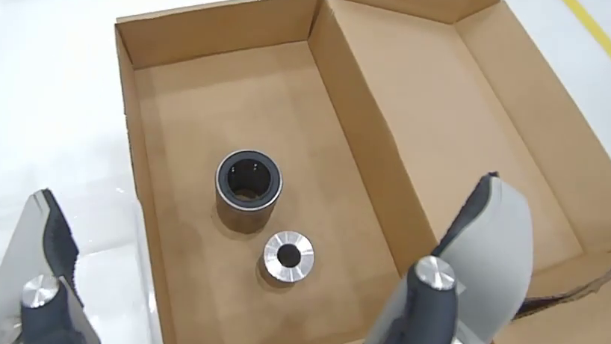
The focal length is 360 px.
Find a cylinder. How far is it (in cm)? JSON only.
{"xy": [246, 177], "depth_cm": 30.0}
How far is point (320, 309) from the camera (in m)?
0.301
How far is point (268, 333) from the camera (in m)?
0.292
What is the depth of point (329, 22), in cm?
35.9
